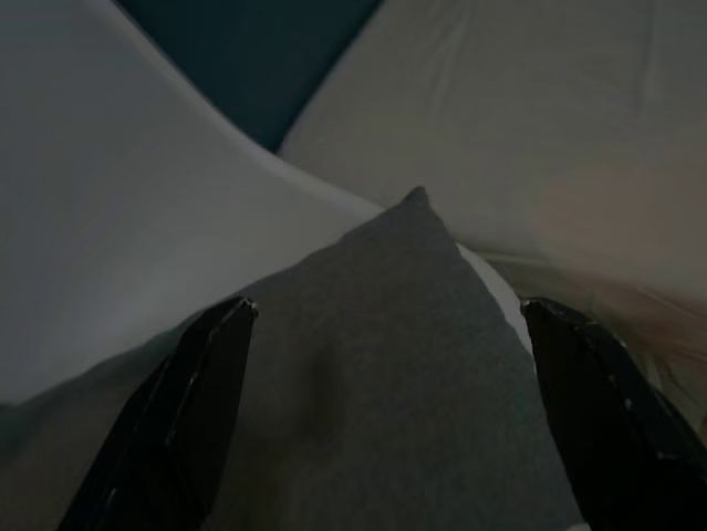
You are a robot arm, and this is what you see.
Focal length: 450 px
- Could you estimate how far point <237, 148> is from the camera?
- Point <237, 148> has a depth from the camera of 400 millimetres.
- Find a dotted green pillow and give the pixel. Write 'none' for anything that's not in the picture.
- none
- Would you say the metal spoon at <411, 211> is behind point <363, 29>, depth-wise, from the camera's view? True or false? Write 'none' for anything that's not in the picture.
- none
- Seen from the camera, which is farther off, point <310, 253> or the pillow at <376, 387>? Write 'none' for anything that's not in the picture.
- Of the pair point <310, 253> and the pillow at <376, 387>, the one farther out is point <310, 253>.
